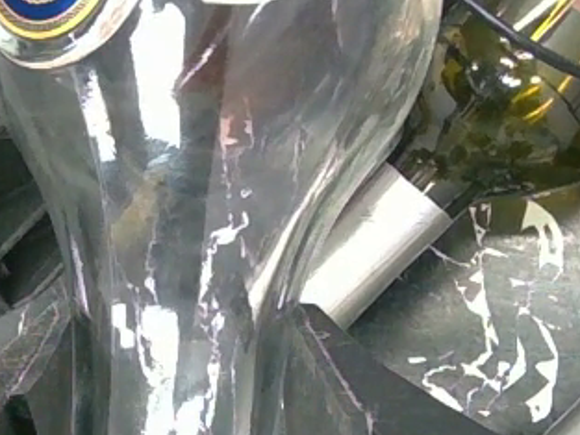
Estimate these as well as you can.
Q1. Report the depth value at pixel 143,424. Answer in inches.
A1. 4.5 in

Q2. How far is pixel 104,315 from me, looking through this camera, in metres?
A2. 0.117 m

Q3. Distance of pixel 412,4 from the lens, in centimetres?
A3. 12.4 cm

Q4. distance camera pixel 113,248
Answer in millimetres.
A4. 116 mm

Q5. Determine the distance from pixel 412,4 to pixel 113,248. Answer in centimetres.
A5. 5.8 cm

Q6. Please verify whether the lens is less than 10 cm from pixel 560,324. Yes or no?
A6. no

